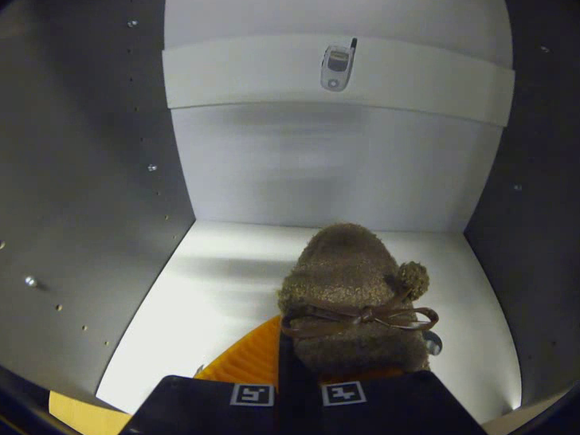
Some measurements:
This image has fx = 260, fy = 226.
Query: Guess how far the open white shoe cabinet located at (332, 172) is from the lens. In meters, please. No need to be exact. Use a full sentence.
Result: The estimated depth of the open white shoe cabinet located at (332, 172) from the camera is 0.25 meters.
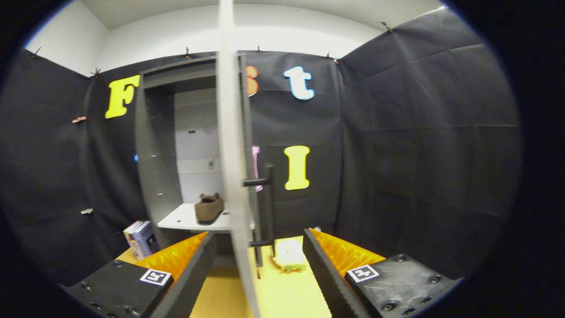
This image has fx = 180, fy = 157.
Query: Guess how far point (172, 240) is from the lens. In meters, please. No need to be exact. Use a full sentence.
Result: The estimated depth of point (172, 240) from the camera is 0.57 meters.
